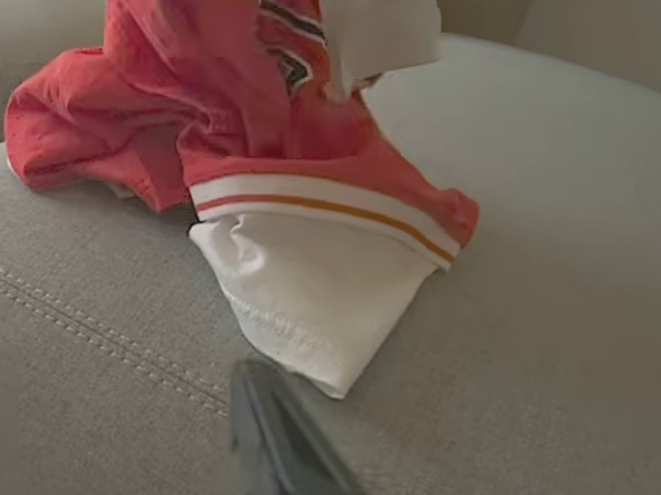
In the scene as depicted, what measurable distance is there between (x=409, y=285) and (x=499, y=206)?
0.154m

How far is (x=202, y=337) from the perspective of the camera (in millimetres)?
341

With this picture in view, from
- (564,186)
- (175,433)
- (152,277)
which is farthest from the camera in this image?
(564,186)

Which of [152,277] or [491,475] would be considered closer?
[491,475]

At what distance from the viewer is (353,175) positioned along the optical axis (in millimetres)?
367

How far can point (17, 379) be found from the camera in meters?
0.337

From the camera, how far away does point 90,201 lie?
1.296ft

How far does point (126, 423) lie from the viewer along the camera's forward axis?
1.062 ft

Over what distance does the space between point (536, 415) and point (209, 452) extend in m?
0.138

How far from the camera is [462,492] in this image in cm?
31.7

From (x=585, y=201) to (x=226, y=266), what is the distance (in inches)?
12.52

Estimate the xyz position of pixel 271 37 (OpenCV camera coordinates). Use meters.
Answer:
(-0.026, -0.091, 0.343)

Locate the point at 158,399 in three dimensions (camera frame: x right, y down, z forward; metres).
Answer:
(-0.073, 0.067, 0.325)

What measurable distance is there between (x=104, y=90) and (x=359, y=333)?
168mm

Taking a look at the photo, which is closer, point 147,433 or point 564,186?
point 147,433

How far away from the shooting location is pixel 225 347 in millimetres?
339

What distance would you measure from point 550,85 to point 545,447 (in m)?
0.707

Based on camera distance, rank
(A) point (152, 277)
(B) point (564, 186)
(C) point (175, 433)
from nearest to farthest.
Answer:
(C) point (175, 433)
(A) point (152, 277)
(B) point (564, 186)

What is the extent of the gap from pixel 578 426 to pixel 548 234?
166 millimetres

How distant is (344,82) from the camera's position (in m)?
0.366

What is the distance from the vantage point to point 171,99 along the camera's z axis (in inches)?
14.16

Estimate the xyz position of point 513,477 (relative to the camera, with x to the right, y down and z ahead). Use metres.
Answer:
(0.069, 0.091, 0.326)
